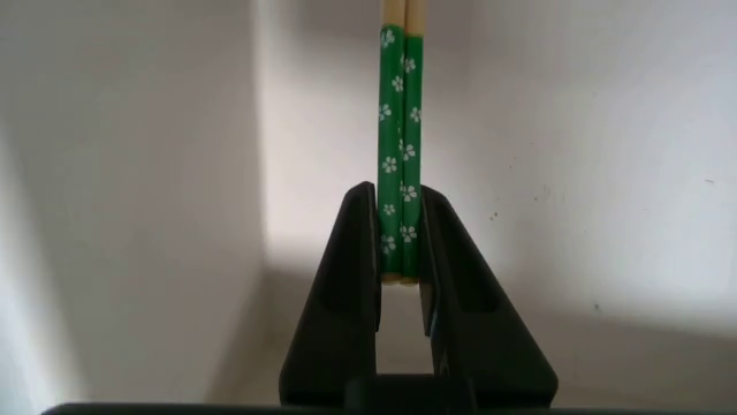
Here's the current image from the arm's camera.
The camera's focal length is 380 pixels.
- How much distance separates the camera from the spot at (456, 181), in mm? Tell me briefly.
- The range from the camera to the spot at (456, 181) is 202mm.
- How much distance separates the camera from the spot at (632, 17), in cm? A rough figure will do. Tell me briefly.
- The distance between the lens and the spot at (632, 17) is 16cm.
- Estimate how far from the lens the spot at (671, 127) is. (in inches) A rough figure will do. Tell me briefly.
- From where the picture was taken, the spot at (671, 127) is about 7in away.
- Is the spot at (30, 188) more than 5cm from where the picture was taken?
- Yes.
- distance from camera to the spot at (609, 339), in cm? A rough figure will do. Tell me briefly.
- The spot at (609, 339) is at a depth of 23cm.
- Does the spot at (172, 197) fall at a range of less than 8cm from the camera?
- No.
